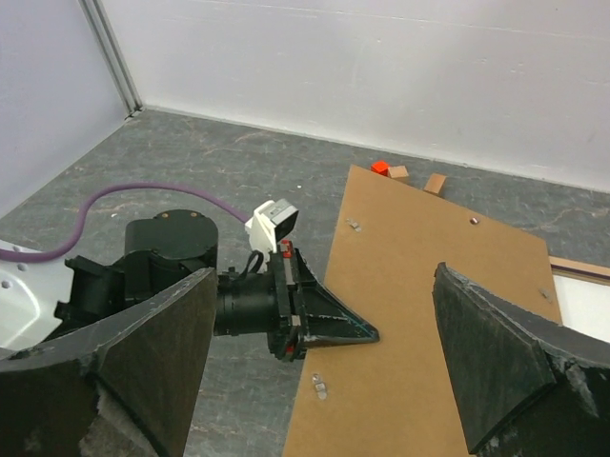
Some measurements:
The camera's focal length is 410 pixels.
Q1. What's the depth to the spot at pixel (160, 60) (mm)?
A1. 911

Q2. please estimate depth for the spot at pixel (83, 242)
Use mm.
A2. 688

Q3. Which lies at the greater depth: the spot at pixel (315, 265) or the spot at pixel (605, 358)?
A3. spot at pixel (315, 265)

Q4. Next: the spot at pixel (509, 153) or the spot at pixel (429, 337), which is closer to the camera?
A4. spot at pixel (429, 337)

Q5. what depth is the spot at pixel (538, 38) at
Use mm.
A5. 590

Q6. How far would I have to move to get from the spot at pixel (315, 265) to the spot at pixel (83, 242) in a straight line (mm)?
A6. 386

